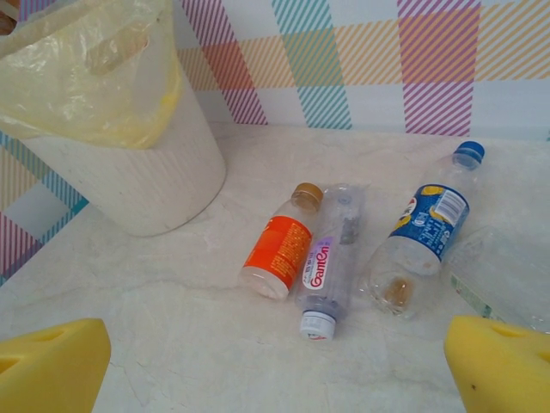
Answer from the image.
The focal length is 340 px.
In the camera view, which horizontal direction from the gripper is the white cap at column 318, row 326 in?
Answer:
right
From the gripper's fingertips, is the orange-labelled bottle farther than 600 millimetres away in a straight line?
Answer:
no
